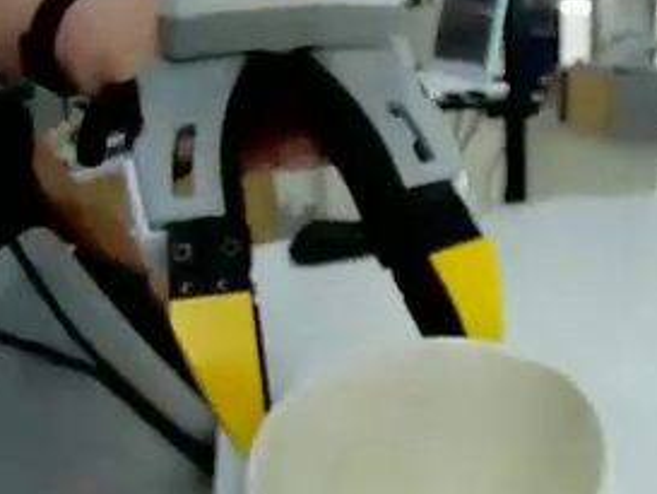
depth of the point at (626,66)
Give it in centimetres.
434 cm
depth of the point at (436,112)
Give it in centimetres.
16 cm
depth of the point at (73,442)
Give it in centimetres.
22 cm
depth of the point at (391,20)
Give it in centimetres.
16 cm
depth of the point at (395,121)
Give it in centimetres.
16 cm
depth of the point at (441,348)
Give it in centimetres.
12 cm
